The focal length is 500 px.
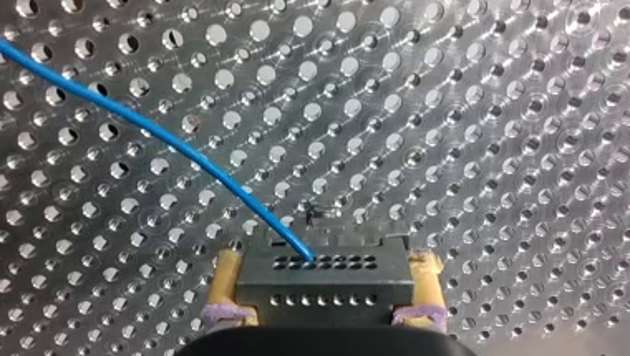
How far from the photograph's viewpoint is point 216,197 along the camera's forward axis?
0.894ft

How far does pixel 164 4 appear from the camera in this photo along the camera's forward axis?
234mm

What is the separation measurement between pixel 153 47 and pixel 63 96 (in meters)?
0.054

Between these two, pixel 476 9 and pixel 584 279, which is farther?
pixel 584 279

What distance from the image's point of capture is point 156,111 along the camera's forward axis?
0.253 metres

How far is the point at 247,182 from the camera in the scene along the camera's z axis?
27.0 centimetres

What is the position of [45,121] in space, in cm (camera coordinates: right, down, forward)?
(-13.4, -2.8, 25.2)

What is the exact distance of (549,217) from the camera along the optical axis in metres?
0.285

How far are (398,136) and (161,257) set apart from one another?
147mm

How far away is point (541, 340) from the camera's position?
0.316 meters

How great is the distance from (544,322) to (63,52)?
311 mm

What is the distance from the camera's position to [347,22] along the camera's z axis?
240 millimetres

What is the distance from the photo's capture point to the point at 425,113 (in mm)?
260

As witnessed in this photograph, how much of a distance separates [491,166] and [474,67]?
0.056 m

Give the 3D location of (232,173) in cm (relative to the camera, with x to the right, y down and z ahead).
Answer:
(-4.4, -0.3, 26.8)

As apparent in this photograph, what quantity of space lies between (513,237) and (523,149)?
0.053m

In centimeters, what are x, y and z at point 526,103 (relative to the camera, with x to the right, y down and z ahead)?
(11.0, -3.9, 26.0)

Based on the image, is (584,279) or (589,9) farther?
(584,279)

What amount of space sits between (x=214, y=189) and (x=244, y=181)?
17mm

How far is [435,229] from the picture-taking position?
285 mm
